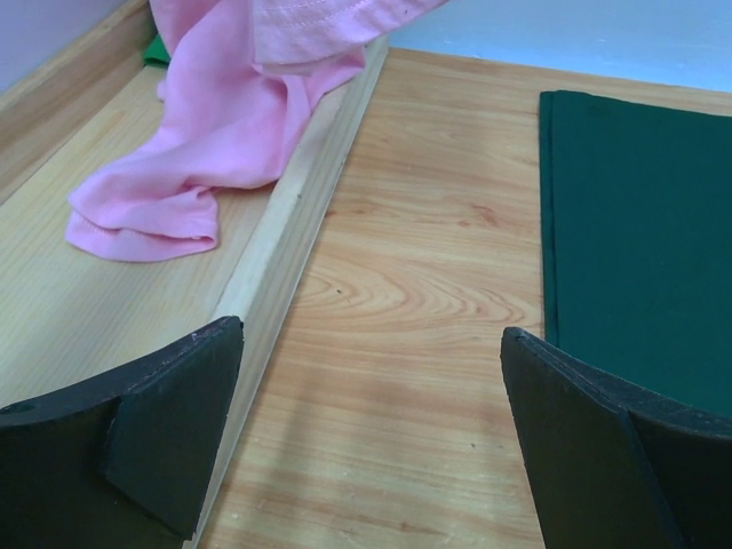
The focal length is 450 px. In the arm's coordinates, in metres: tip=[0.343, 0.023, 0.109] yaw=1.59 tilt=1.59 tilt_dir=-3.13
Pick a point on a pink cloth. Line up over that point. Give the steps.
Pink cloth: at (237, 114)
Spot straight below the gripper: (366, 441)
Offset right in the picture ≈ -0.103 m
Offset up in the picture ≈ 0.223 m
Picture right, in the arm's axes = (cos(yaw), sin(yaw)) = (cos(1.59), sin(1.59)) = (-0.019, 1.000)
Picture up, in the arm's axes = (-sin(yaw), cos(yaw)) = (-1.000, -0.019)
Move = offset right × picture right + offset up × picture up = -0.103 × (-0.019, 1.000) + 0.223 × (-1.000, -0.019) = (-0.221, -0.107) m
Goal = tip + move = (0.343, 0.023) + (-0.221, -0.107) = (0.122, -0.084) m
Distance to move = √((-0.221)² + (-0.107)²) = 0.246 m
Lined up before moving (within 0.02 m)? 0.246 ≥ 0.02, so no
